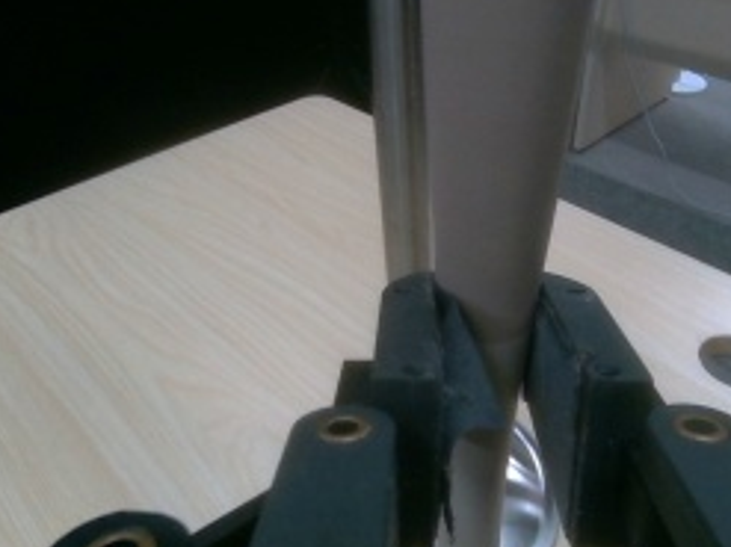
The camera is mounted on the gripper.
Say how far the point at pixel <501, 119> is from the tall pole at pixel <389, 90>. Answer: around 5.2 inches
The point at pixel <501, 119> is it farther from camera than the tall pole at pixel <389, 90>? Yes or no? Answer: no
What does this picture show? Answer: A dark robotic gripper holds a long, pale grey object upright over a light wood-grain surface, with a shiny round metal item partly hidden below.
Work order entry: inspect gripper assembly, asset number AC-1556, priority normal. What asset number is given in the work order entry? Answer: The asset number is AC-1556.
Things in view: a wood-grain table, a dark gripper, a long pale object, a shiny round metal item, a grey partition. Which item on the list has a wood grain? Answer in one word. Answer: Table
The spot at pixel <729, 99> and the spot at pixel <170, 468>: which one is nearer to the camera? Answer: the spot at pixel <170, 468>
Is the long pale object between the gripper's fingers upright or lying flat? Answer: Upright
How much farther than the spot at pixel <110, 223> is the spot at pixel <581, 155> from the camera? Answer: around 62.5 inches
